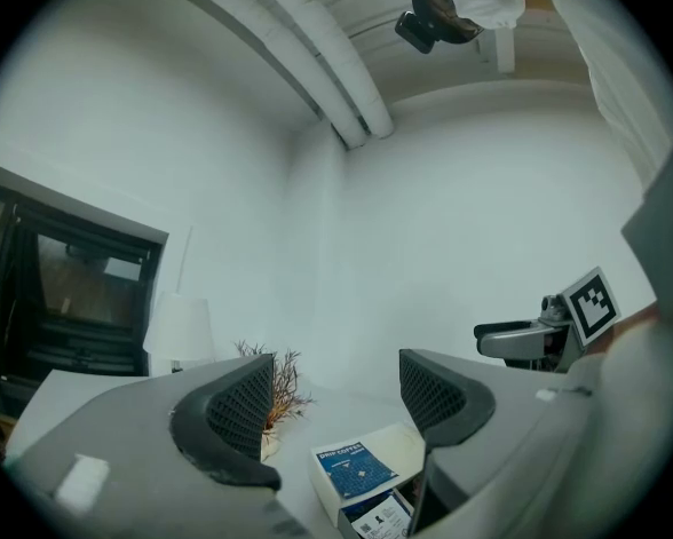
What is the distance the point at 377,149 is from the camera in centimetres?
102.9

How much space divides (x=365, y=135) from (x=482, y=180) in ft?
2.854

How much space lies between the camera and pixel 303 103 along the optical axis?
0.972 meters

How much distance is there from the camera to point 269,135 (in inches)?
39.38

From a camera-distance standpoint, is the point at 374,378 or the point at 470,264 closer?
the point at 470,264

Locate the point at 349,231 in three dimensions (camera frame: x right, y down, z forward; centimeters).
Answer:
(8.0, -22.7, 101.7)

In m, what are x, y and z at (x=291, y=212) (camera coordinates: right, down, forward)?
(-0.281, -0.356, 1.017)

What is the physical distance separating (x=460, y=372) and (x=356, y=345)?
0.870 meters

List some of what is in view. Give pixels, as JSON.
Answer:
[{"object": "box", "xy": [361, 469]}, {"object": "packet", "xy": [383, 525]}]

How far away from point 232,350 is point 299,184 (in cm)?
105.4

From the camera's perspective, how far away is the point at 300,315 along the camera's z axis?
32.57 inches

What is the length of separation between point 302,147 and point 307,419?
1574mm

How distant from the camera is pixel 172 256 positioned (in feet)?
1.814

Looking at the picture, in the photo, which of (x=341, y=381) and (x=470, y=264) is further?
(x=341, y=381)

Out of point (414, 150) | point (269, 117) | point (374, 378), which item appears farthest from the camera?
point (269, 117)

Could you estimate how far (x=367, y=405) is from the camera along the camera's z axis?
54.6 cm

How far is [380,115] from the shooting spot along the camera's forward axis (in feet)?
2.837

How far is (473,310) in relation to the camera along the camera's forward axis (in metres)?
0.622
